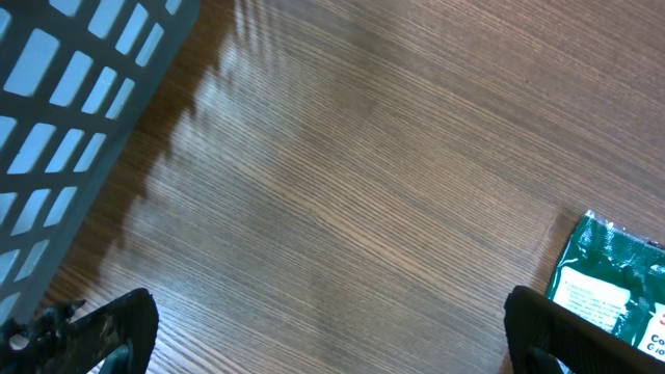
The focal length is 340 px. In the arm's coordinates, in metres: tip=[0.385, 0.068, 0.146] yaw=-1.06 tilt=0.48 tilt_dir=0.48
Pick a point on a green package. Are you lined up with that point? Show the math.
Green package: pixel (608, 276)
Spot straight below the gripper: (328, 237)
Gap right in the image ≈ 0.212 m
Gap up in the image ≈ -0.028 m
Image right, in the arm's axes = (cos(yaw), sin(yaw)) = (cos(-1.06), sin(-1.06)) = (0.489, -0.872)
Image up, in the arm's axes = (-sin(yaw), cos(yaw)) = (0.872, 0.489)
Move = gap right * image right + gap up * image up = 0.212 * (0.489, -0.872) + (-0.028) * (0.872, 0.489) = (0.079, -0.199) m
Target = tip + move = (0.385, 0.068) + (0.079, -0.199) = (0.464, -0.131) m
Length of the move = sqrt(0.079^2 + (-0.199)^2) = 0.214 m
Lined up (within 0.02 m)? 0.214 >= 0.02, so no
